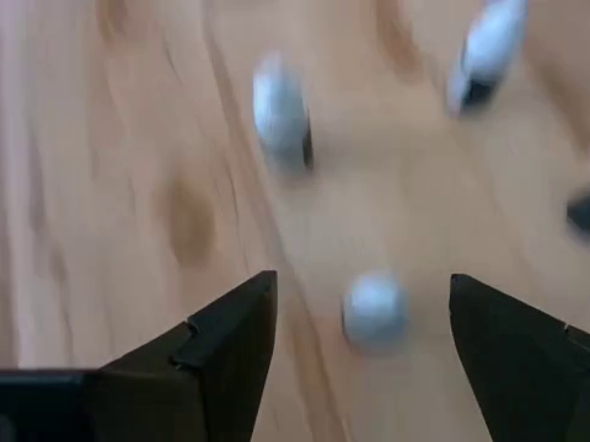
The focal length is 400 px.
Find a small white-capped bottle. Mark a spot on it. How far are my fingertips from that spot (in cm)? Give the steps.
Where the fingertips would meet: at (371, 294), depth ≈ 11.0 cm
Small white-capped bottle: at (278, 103), depth ≈ 11.9 cm
Ahead = object depth - fingertip depth = 11.9 - 11.0 = 0.9 cm
Right of the fingertips ≈ -2.7 cm
Down from the fingertips ≈ -5.5 cm
Total distance = √(ahead² + right² + down²) = √(0.9² + (-2.7)² + (-5.5)²) = 6.2 cm
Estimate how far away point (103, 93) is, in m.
0.171
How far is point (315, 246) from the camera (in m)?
0.148
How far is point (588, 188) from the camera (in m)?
0.156
